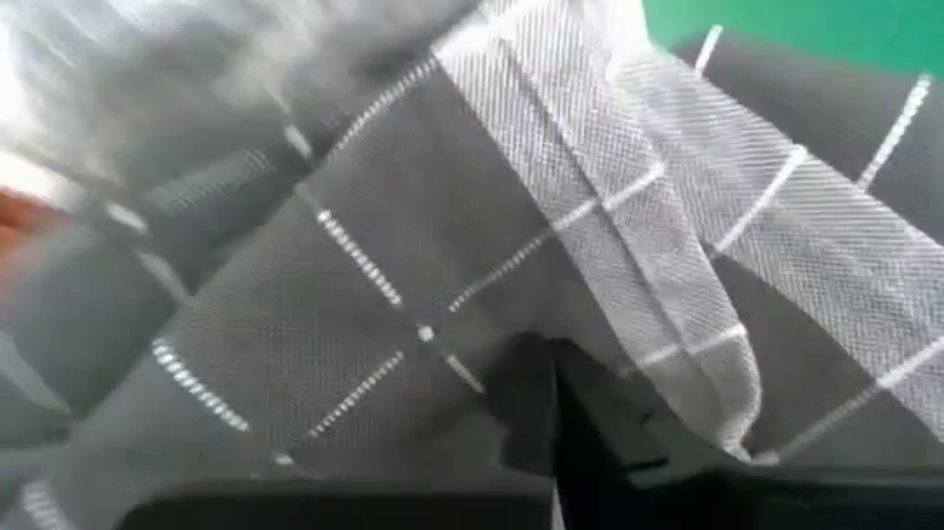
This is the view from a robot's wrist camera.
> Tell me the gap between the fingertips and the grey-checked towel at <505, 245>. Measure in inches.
1.1
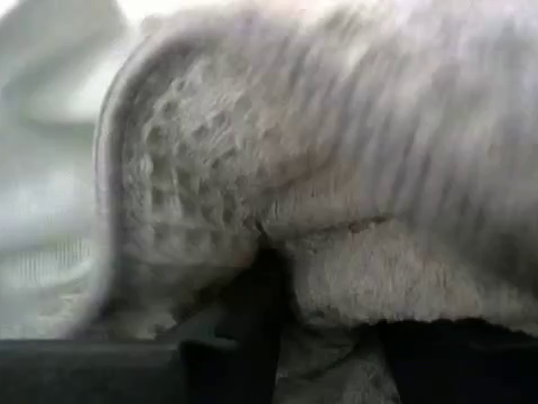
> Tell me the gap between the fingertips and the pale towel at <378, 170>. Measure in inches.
2.0
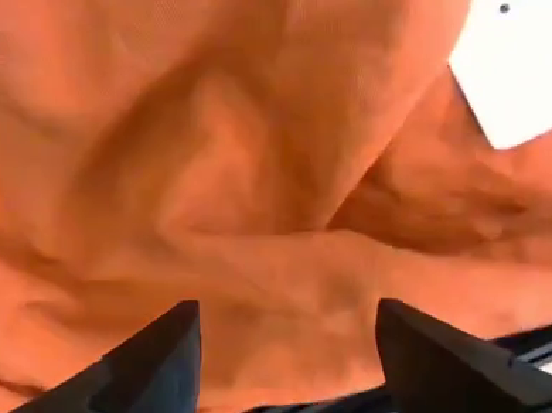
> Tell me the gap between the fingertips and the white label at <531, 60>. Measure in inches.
4.5
